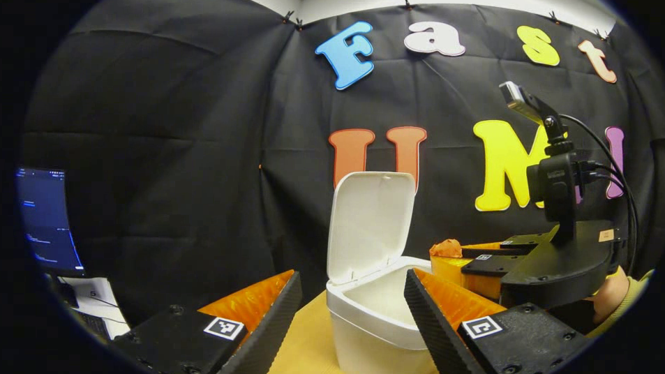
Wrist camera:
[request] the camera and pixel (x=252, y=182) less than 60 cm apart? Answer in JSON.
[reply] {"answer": false}
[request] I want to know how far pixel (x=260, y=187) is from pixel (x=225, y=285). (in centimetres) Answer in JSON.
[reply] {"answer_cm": 41.9}
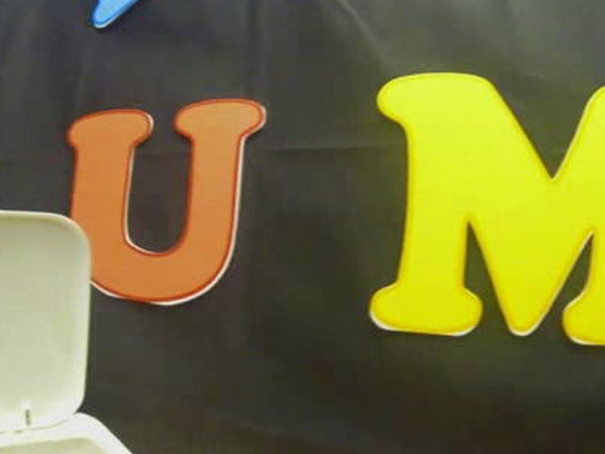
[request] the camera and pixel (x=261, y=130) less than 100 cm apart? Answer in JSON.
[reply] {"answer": true}
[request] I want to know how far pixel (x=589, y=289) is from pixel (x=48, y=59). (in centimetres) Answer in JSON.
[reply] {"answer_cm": 93.3}
